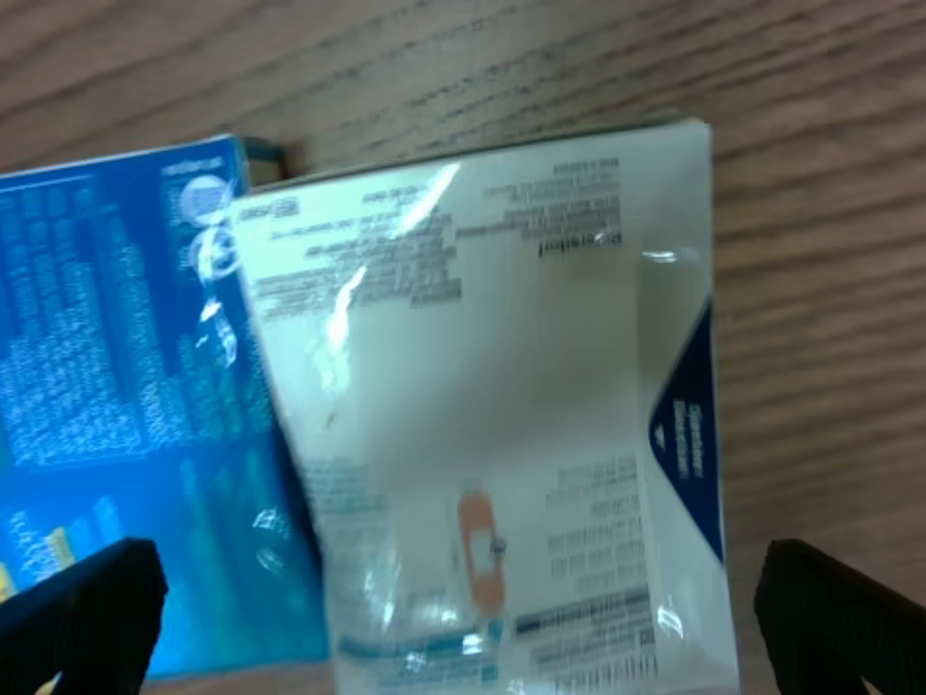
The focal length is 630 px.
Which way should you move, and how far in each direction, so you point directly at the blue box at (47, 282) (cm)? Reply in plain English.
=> The lateral and vertical move bringing the gripper in line with the blue box at (47, 282) is 7.6 cm to the left and 3.3 cm up.
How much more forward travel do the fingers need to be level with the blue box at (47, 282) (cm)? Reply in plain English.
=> In the pointing direction, the distance still to close between the jaws and the blue box at (47, 282) is 3.9 cm.
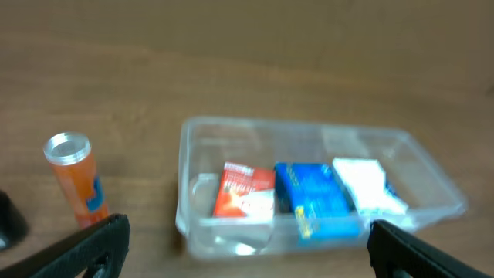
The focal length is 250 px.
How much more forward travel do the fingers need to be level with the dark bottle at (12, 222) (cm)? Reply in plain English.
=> In the pointing direction, the distance still to close between the jaws and the dark bottle at (12, 222) is 11.0 cm.
